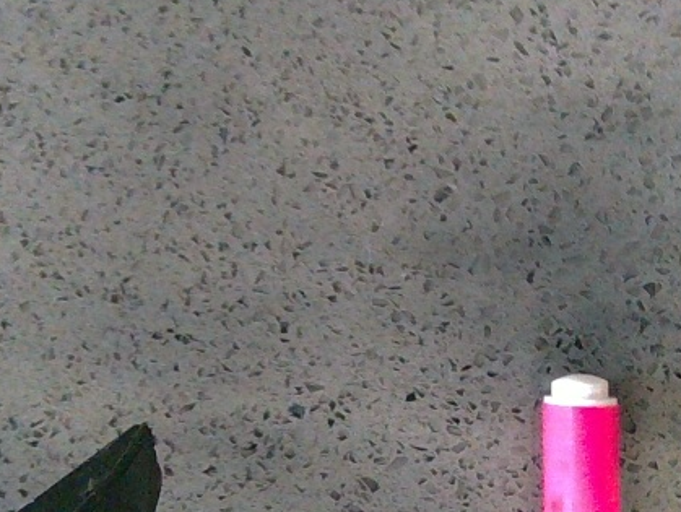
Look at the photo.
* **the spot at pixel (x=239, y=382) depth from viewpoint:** 15 cm
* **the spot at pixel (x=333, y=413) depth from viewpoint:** 15 cm
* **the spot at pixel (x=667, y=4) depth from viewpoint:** 15 cm
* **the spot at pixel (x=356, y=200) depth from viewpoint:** 16 cm
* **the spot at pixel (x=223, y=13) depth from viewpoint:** 17 cm
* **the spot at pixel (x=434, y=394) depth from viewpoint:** 15 cm
